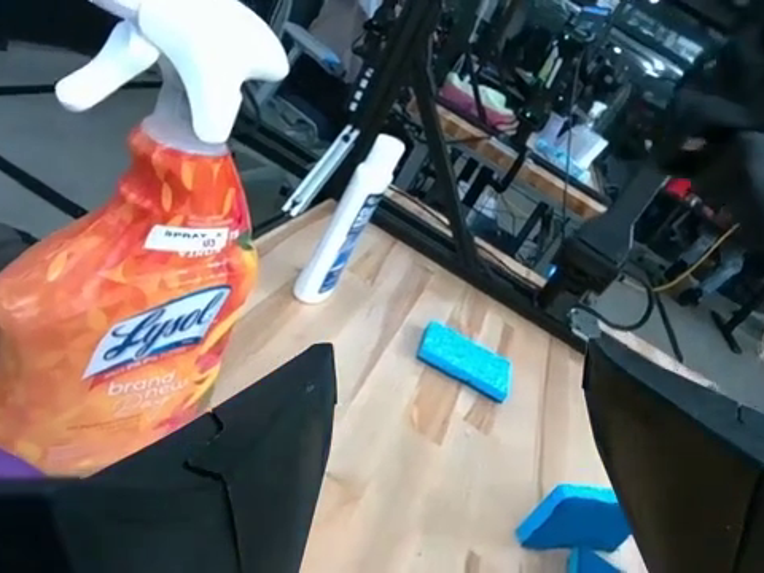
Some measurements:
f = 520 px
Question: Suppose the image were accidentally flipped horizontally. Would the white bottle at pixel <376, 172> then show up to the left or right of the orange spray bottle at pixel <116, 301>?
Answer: left

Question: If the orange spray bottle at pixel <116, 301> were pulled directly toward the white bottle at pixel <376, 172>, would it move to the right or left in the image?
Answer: right

